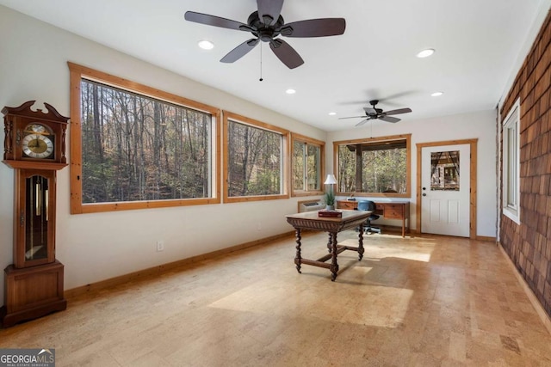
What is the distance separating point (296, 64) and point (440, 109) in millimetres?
4021

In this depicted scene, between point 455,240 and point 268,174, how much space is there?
155 inches

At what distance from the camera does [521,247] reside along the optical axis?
3068 millimetres

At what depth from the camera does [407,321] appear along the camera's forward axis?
2170 mm

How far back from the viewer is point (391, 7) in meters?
2.25

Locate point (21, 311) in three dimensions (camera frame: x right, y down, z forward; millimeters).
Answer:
(-2026, 1022, 2139)

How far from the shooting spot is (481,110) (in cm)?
532

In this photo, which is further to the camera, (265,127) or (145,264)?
(265,127)

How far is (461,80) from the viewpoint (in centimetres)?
379

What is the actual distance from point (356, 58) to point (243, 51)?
57.4 inches

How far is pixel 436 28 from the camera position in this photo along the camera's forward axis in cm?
256

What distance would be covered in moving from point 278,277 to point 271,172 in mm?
2723

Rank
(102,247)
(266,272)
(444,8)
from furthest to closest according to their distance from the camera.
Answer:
(266,272) > (102,247) > (444,8)

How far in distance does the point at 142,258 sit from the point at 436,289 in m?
3.32

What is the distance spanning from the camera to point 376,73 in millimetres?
3564

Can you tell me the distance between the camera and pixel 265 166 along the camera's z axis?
5.41 m

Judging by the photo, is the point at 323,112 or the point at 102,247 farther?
the point at 323,112

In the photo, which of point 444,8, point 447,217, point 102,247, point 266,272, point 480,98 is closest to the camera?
point 444,8

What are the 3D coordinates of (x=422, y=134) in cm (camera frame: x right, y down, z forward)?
(327, -109, 599)

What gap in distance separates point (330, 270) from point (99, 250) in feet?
8.49

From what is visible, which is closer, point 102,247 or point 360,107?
point 102,247

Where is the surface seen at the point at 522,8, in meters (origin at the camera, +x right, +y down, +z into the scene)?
(2.08, -1.48, 2.26)

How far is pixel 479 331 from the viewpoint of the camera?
2.03 metres
